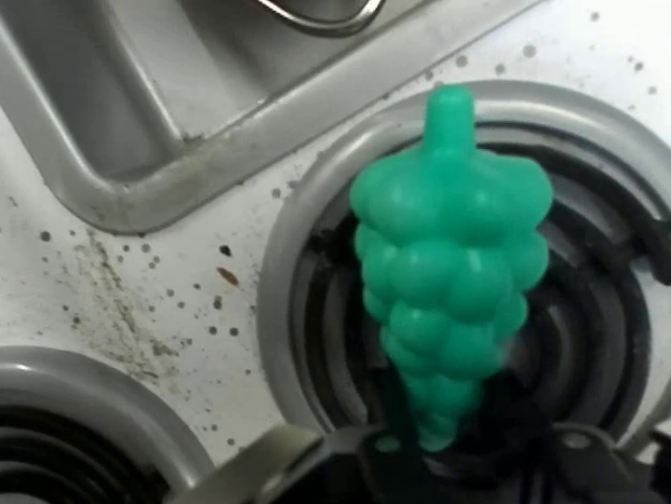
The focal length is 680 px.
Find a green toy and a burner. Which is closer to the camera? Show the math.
Green toy: at (449, 201), depth: about 13.6 cm
Burner: at (20, 455), depth: about 23.1 cm
Compare the depths: 13.6 < 23.1
Closer: green toy
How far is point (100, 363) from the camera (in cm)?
24.2
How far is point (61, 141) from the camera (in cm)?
21.9
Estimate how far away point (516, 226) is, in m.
0.137
